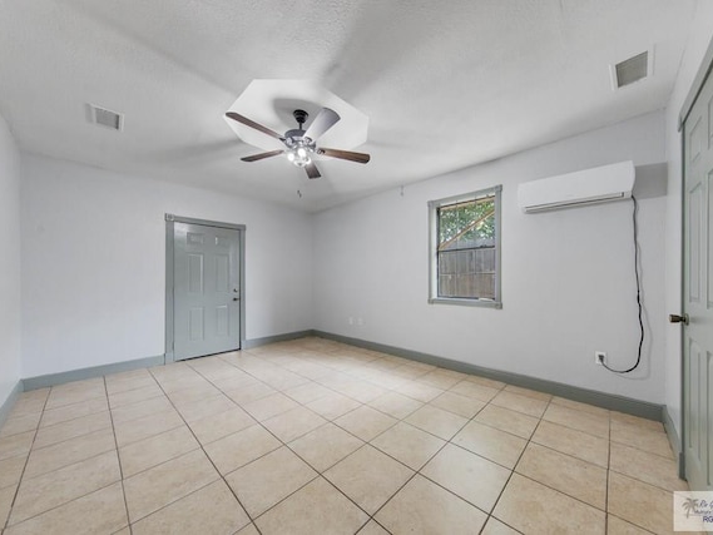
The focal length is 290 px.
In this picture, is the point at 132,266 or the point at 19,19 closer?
the point at 19,19

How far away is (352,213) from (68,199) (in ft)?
12.1

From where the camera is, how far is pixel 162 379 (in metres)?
3.54

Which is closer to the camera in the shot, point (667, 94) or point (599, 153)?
point (667, 94)

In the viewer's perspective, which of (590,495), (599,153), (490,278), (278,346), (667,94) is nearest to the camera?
(590,495)

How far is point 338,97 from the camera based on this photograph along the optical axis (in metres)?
2.14

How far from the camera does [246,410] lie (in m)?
2.68

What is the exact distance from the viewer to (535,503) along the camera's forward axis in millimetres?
1513

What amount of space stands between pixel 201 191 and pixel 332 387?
3.52 m

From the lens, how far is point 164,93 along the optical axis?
2.15 meters

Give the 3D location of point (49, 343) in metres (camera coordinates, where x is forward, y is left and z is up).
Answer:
(3.36, 3.46, -0.86)

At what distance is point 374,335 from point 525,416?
2525 mm

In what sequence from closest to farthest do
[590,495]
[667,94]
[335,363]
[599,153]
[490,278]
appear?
1. [590,495]
2. [667,94]
3. [599,153]
4. [490,278]
5. [335,363]

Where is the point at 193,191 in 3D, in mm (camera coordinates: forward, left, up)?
(4404, 2439, 1152)

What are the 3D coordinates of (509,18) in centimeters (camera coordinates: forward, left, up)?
(148, -81, 132)

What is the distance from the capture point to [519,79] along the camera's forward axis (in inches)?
76.1

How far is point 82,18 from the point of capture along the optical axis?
1.56 m

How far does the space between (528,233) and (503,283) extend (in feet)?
1.98

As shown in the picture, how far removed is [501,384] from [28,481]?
383 cm

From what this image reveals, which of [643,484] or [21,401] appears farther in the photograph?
[21,401]

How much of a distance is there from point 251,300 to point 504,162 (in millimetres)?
4313

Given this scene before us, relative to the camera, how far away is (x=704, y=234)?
136cm

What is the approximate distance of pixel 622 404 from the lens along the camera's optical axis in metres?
2.41
